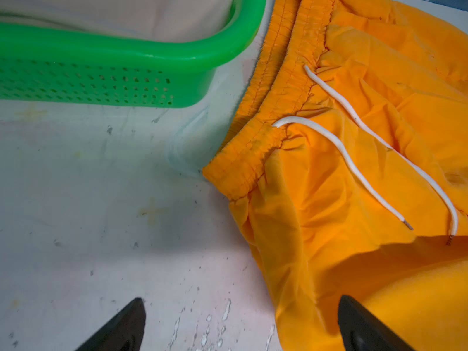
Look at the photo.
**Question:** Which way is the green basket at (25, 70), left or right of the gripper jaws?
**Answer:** Left

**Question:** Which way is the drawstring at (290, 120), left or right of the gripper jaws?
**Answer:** Right

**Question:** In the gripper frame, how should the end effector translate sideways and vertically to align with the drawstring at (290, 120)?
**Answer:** Right 5.2cm, up 5.7cm

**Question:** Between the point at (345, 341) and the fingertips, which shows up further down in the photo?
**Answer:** The point at (345, 341)

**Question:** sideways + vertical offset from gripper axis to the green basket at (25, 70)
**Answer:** Left 14.3cm, up 9.6cm

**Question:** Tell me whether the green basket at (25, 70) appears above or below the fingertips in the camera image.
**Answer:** Above

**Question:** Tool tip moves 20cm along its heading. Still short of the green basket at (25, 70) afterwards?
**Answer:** No

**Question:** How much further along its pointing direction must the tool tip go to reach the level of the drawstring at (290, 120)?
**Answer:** 14.7cm

